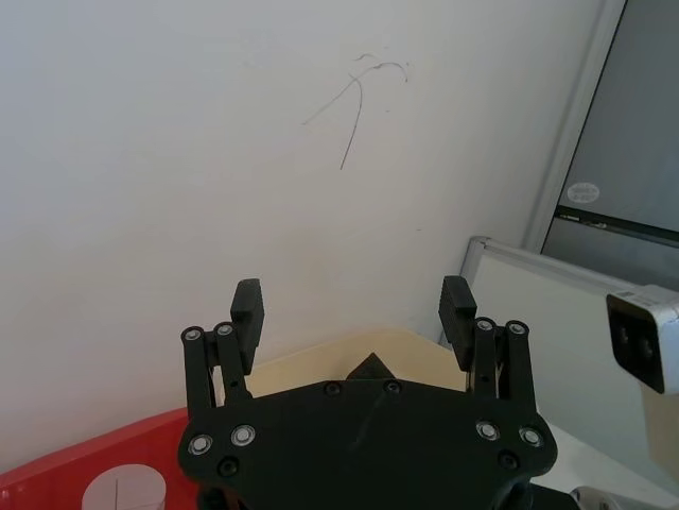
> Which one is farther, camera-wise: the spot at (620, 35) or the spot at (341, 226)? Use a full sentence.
Checking the spot at (620, 35) against the spot at (341, 226), the farther from the camera turns out to be the spot at (620, 35).
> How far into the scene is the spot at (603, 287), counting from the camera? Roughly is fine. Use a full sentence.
The distance between the lens and the spot at (603, 287) is 0.66 metres.
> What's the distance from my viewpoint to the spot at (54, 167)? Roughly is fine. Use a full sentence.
The spot at (54, 167) sits 0.31 metres from the camera.
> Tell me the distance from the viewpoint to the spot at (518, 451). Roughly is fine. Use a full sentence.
The camera sees the spot at (518, 451) at a depth of 0.11 metres.
